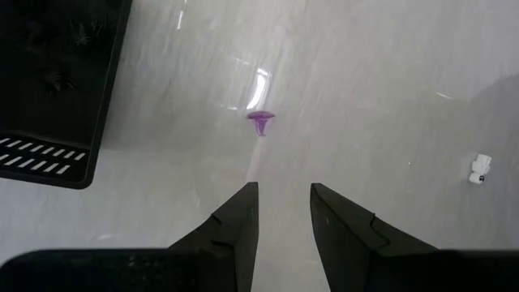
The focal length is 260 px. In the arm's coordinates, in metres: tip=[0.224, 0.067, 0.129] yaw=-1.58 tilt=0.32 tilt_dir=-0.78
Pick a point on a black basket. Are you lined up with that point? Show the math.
Black basket: pixel (51, 74)
Going straight down, the gripper lands at: (240, 151)
Offset right in the image ≈ -0.142 m
Offset up in the image ≈ 0.064 m
Image right, in the arm's axes = (cos(yaw), sin(yaw)) = (cos(-1.58), sin(-1.58)) = (-0.009, -1.000)
Image up, in the arm's axes = (-sin(yaw), cos(yaw)) = (1.000, -0.009)
Move = offset right × image right + offset up × image up = -0.142 × (-0.009, -1.000) + 0.064 × (1.000, -0.009) = (0.065, 0.141) m
Goal = tip + move = (0.224, 0.067) + (0.065, 0.141) = (0.289, 0.208) m
Length of the move = √(0.065² + 0.141²) = 0.155 m
Lined up (within 0.02 m)? 0.155 ≥ 0.02, so no
